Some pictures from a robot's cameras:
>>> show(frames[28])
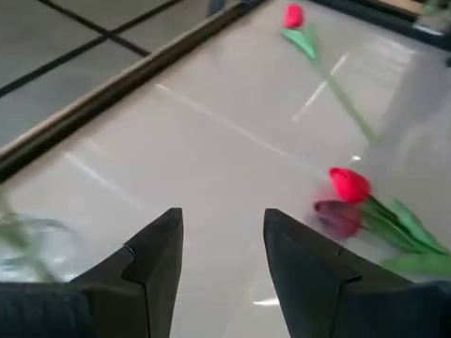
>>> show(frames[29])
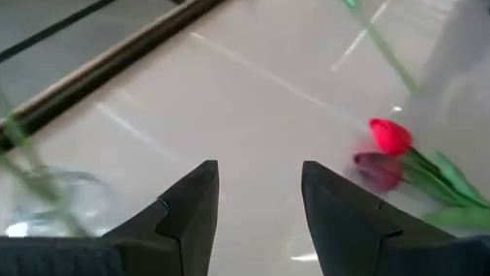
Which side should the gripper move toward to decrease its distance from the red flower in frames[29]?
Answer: right
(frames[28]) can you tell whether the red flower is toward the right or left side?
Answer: right
